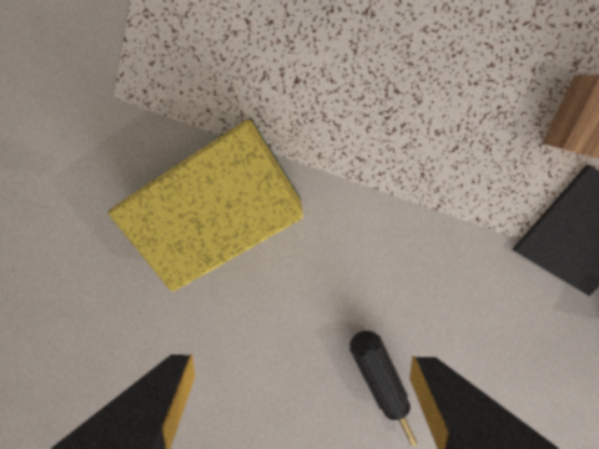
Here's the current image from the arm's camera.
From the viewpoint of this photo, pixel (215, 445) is 30.7 centimeters away.
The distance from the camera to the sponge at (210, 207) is 19.9 centimeters.
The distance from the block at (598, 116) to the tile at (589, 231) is 7.6 centimeters.
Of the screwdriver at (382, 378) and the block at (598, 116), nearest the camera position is the block.
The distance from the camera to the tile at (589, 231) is 24.5 centimeters.
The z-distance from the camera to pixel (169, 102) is 21.2 centimeters.
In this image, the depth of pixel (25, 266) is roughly 24.5 centimeters.
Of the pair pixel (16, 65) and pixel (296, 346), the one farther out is pixel (296, 346).
